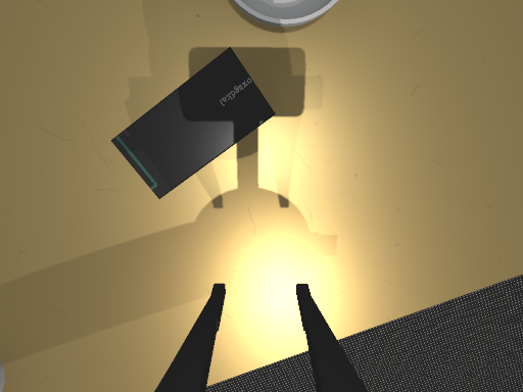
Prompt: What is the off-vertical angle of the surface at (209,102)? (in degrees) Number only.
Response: 90

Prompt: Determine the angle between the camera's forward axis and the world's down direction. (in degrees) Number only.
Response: 14

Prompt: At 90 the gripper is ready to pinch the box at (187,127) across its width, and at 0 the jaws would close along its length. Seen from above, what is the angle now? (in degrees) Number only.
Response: 35

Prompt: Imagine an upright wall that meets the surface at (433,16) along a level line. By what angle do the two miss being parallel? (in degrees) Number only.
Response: 90

